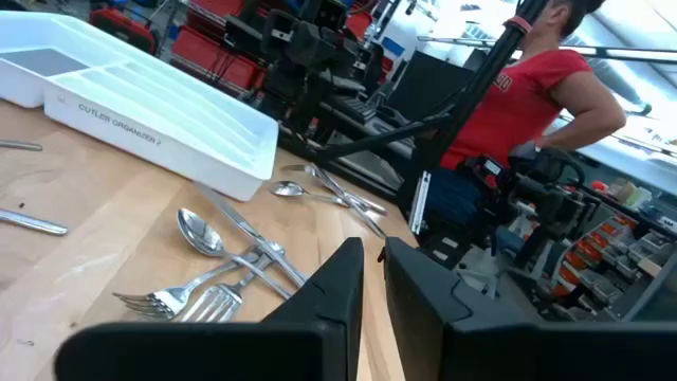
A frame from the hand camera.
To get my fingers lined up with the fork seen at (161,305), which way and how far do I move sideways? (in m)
Left 0.147 m.
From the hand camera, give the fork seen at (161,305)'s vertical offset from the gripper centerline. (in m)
Down 0.112 m.
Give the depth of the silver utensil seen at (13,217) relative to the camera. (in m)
Approximately 0.258 m.
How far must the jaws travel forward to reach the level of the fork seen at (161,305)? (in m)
Approximately 0.117 m.
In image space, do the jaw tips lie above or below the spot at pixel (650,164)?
Below.
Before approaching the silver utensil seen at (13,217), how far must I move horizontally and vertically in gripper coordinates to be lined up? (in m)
Left 0.260 m, down 0.049 m.
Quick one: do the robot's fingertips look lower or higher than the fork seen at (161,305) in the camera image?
Higher.
